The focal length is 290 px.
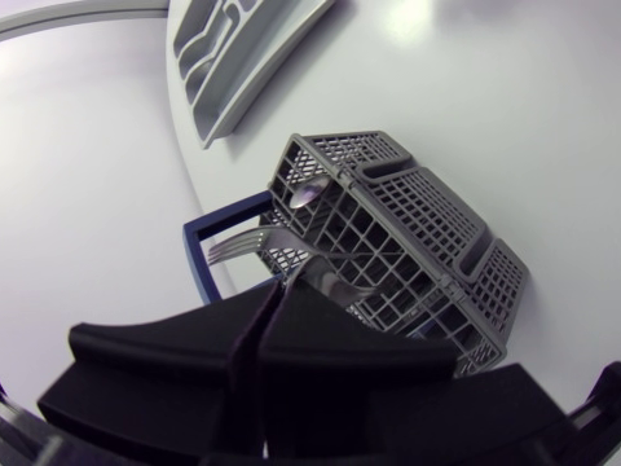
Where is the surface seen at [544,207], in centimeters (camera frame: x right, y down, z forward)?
(19.9, -1.7, 19.1)

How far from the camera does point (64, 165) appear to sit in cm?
54.8

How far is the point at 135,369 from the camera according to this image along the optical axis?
37 millimetres

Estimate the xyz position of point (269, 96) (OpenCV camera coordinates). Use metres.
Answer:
(-0.060, -0.204, 0.402)

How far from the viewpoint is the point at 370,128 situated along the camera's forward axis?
0.984 feet

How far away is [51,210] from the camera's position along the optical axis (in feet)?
1.66

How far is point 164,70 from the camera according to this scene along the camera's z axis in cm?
80.7

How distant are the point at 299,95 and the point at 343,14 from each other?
12.5cm

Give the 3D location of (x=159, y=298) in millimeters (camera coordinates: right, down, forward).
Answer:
(-349, 159, 611)

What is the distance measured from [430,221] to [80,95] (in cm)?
96.8

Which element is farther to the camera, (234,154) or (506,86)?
(234,154)

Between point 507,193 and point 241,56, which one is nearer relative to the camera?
point 507,193

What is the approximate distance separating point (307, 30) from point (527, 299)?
378 millimetres

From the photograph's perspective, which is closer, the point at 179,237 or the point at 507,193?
the point at 507,193

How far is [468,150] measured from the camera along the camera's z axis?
0.752 feet

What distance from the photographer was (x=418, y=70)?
23.5 centimetres

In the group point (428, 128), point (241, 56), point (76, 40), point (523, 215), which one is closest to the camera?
point (523, 215)

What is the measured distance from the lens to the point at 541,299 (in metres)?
0.21

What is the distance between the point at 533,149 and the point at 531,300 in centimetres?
14.0

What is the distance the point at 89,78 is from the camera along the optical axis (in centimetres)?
63.7

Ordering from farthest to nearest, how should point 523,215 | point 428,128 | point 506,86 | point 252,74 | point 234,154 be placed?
point 234,154 > point 252,74 > point 428,128 > point 523,215 > point 506,86

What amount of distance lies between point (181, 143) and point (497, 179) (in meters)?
0.75

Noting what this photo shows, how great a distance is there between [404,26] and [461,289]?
9.60 inches
